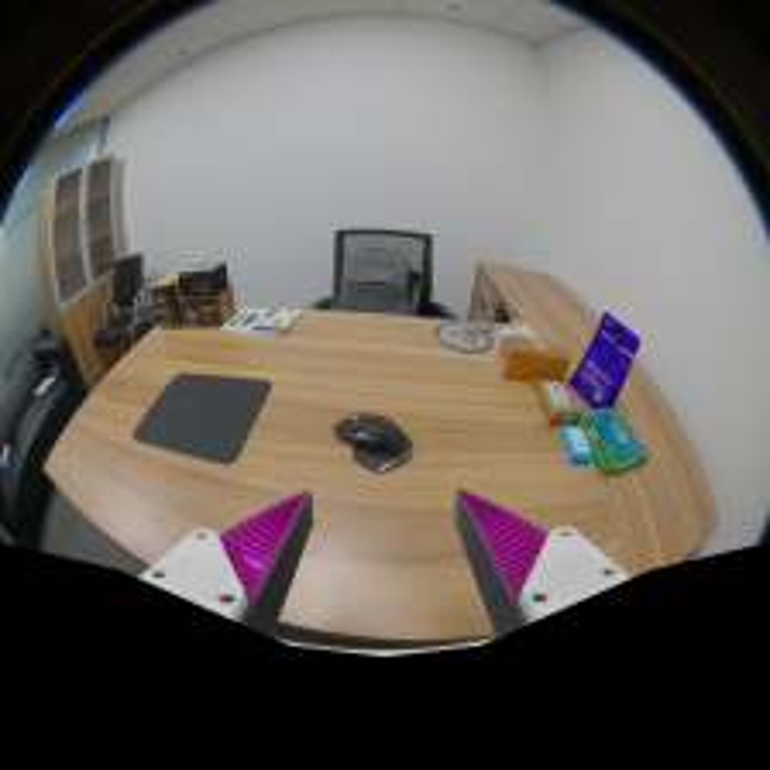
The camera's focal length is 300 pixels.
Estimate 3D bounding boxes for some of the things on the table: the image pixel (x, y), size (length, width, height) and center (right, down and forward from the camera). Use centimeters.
1. black computer mouse: [379, 445], [10.2, 6.6, 4.6], [-1.6, 8.1, 44.2] cm

